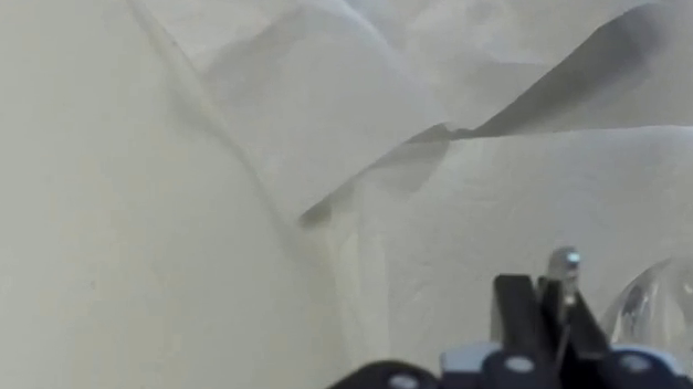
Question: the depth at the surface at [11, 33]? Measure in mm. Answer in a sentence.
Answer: The distance between the lens and the surface at [11, 33] is 267 millimeters.

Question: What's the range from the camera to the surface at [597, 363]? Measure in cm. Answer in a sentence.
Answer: The z-distance from the camera to the surface at [597, 363] is 12.7 centimeters.

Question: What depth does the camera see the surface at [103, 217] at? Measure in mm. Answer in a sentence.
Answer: The z-distance from the camera to the surface at [103, 217] is 261 millimeters.

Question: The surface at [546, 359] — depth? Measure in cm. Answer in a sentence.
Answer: The surface at [546, 359] has a depth from the camera of 12.8 centimeters.

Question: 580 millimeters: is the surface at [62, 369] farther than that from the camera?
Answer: no

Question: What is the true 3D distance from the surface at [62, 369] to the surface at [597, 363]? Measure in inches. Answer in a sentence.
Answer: A string stretched from the surface at [62, 369] to the surface at [597, 363] would measure 6.8 inches.

